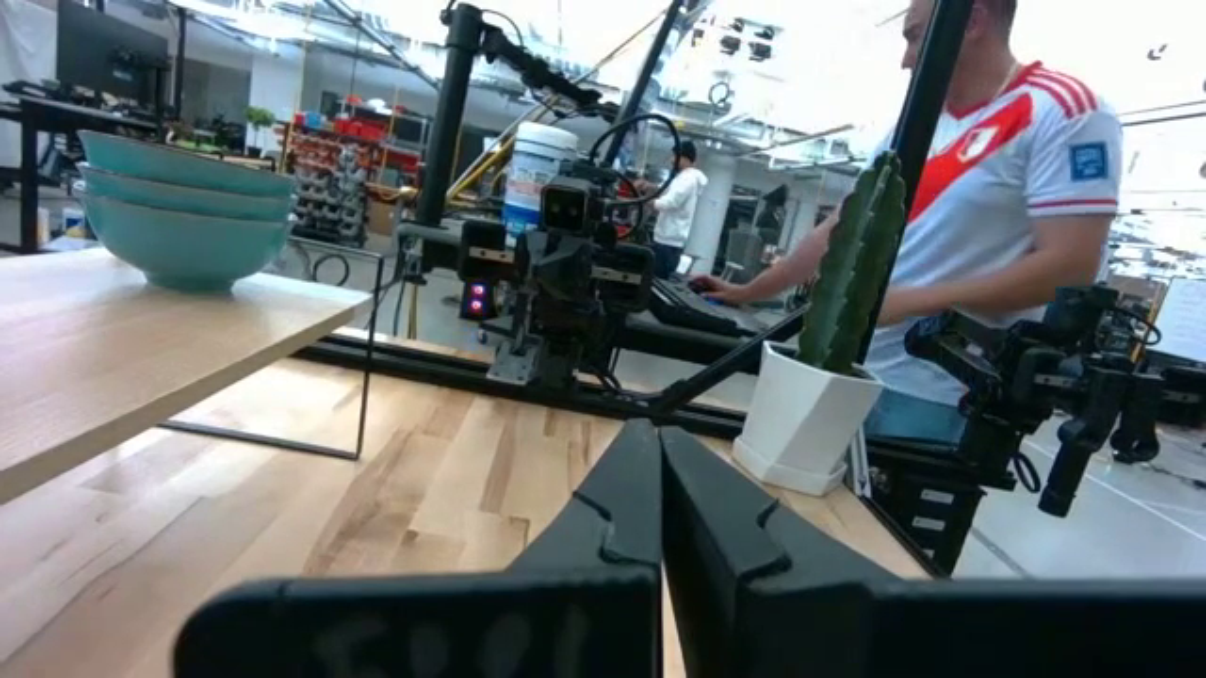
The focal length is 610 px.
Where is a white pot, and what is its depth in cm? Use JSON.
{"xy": [814, 403], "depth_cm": 73.1}
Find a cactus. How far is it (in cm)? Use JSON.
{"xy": [863, 238], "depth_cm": 67.0}
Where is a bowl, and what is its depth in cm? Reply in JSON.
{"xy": [195, 251], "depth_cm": 38.7}
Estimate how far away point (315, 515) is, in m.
0.466
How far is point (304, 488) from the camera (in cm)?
50.0
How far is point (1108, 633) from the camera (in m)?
0.037
